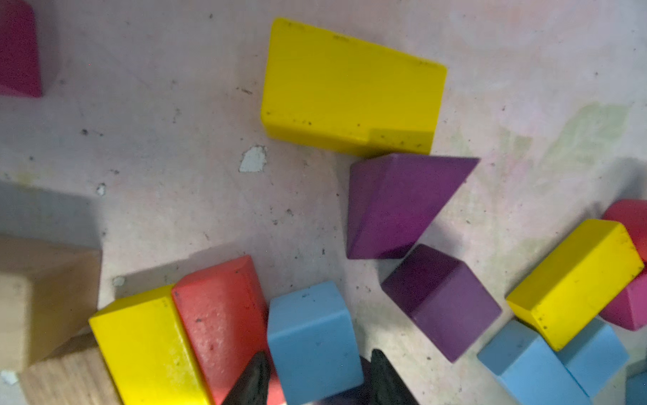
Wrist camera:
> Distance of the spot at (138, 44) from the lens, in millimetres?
86 mm.
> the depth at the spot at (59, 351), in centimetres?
8.3 cm.
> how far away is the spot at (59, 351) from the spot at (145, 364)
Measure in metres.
0.033 m.
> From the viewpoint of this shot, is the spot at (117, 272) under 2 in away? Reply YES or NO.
NO.
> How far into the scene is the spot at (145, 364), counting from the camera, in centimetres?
8.3 cm.
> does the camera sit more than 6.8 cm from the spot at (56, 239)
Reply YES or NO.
YES.
